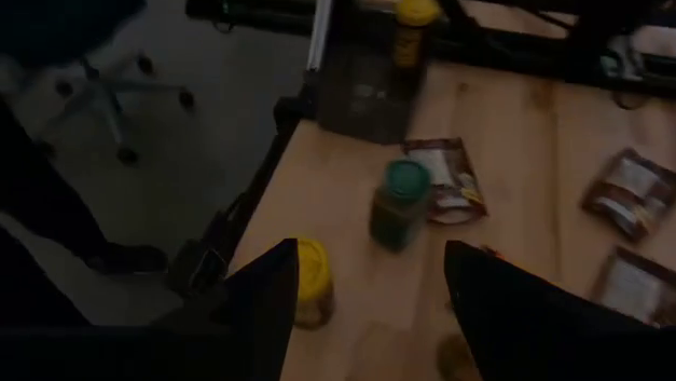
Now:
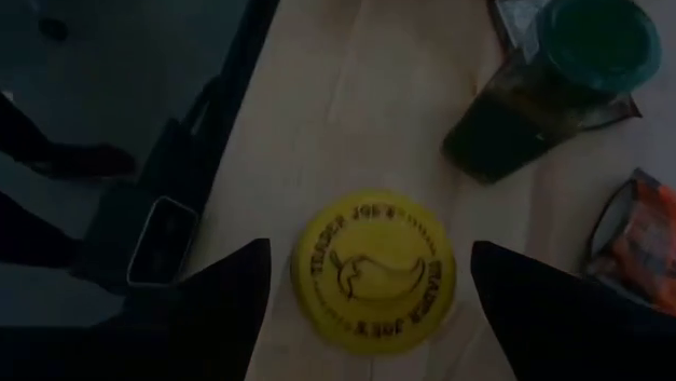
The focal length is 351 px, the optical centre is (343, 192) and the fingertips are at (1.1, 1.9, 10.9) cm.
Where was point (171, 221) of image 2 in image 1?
[213, 264]
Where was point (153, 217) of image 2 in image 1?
[205, 258]
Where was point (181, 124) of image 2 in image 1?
[223, 214]
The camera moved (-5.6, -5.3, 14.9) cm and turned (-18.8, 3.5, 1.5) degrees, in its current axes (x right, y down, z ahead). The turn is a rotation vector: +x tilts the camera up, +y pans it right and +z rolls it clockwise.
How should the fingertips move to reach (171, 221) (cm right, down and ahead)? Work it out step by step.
In image 1: (213, 264)
Lens distortion: small
With the camera's turn undone = (213, 264) rotated by (18.8, -3.5, -1.5) degrees = (190, 152)
Parallax in y = 152 − 221 = -69 px
Pixels from centre = 152 − 192 = -40 px
Depth = (focal length × move down − pixels from centre × move ahead) ÷ parallax = (351 × (-5.3) − (-40) × 14.9) ÷ (-69) = (-1860.3 − (-596)) ÷ (-69) = -1264.3 ÷ (-69) = 18.3 cm
Right of the camera = (x − centre x) × depth ÷ focal length = (171 − 343) × 18.3 ÷ 351 = -9.0 cm
Down from the camera = (y − centre y) × depth ÷ focal length = (221 − 192) × 18.3 ÷ 351 = 1.5 cm
From the fingertips = (right, down, depth) − fingertips = (-9.0, 1.5, 18.3) − (1.1, 1.9, 10.9) = (-10.1, -0.4, 7.4) cm
Between the fingers? no
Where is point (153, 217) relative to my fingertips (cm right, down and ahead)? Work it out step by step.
In image 1: (205, 258)
Lens distortion: small
With the camera's turn undone = (205, 258) rotated by (18.8, -3.5, -1.5) degrees = (181, 146)
Parallax in y = 146 − 217 = -71 px
Pixels from centre = 146 − 192 = -46 px
Depth = (focal length × move down − pixels from centre × move ahead) ÷ parallax = (351 × (-5.3) − (-46) × 14.9) ÷ (-71) = (-1860.3 − (-685.4)) ÷ (-71) = -1174.9 ÷ (-71) = 16.5 cm
Right of the camera = (x − centre x) × depth ÷ focal length = (153 − 343) × 16.5 ÷ 351 = -8.9 cm
Down from the camera = (y − centre y) × depth ÷ focal length = (217 − 192) × 16.5 ÷ 351 = 1.2 cm
From the fingertips = (right, down, depth) − fingertips = (-8.9, 1.2, 16.5) − (1.1, 1.9, 10.9) = (-10.0, -0.7, 5.6) cm
Between the fingers? no
